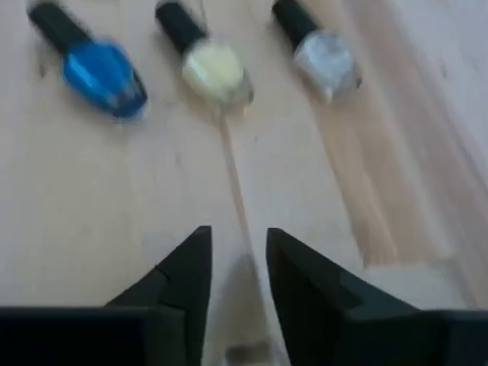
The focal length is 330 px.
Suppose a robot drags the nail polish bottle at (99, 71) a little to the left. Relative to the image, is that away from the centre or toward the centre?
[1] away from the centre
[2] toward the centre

1

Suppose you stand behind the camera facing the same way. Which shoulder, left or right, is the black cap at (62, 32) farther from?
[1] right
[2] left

1

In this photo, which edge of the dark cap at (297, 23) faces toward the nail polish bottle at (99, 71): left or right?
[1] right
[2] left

2

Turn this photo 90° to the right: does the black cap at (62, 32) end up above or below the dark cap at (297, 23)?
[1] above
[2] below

1

